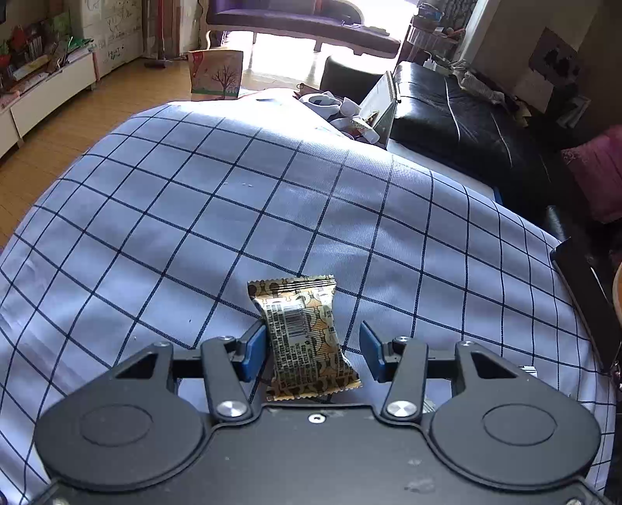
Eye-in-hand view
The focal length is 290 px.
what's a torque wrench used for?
it's used to tighten bolts or nuts to a specific torque.
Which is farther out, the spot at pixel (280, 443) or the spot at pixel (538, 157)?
the spot at pixel (538, 157)
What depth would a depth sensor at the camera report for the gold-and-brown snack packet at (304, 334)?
13.1 centimetres
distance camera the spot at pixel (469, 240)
23.4 centimetres
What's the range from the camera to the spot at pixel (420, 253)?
21.5 centimetres
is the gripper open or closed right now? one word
open
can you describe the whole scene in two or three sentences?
a gripper with blue-padded fingers reaches over a table covered in a pale cloth with dark grid lines, where a small shiny wrapped packet sits between the fingers. behind the table there's a black sofa on the right, a wooden floor and a low white cabinet on the left. bright light comes in at the back near a purple seat.
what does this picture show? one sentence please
a gripper is positioned around a small gold and dark patterned packet lying on a checked cloth in a living room.
